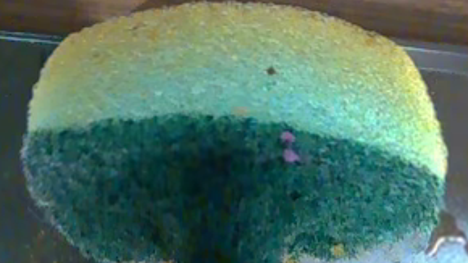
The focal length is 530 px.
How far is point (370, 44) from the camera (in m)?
0.076
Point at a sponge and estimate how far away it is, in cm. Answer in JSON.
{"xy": [236, 147], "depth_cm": 6.6}
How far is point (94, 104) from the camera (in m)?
0.068
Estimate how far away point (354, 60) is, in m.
0.073
